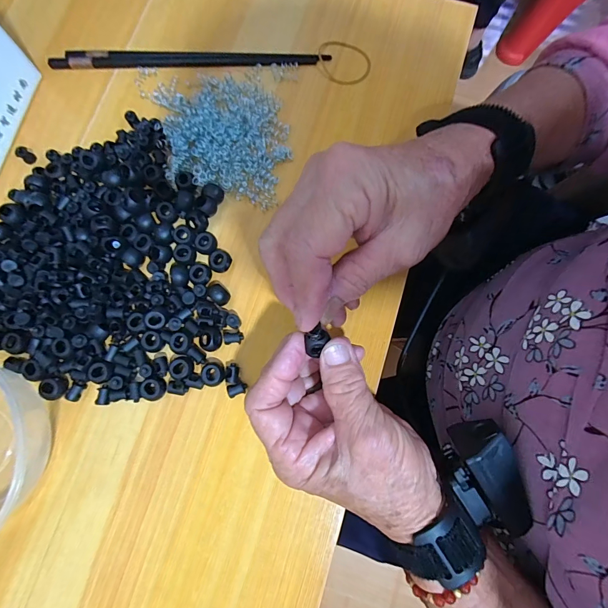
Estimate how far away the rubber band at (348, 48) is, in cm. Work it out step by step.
Edges: (321, 62), (371, 62)
Actual size across the view ≈ 4.6 cm
Size in pixels = 371 − 321 = 50 px
Focal length ≈ 350 px
Distance = focal length × actual size ÷ size in pixels = 350 × 4.6 ÷ 50 = 32.2 cm
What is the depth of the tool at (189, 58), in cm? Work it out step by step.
Edges: (48, 60), (331, 60)
Actual size across the view ≈ 25.6 cm
Size in pixels = 331 − 48 = 283 px
Distance = focal length × actual size ÷ size in pixels = 350 × 25.6 ÷ 283 = 31.7 cm
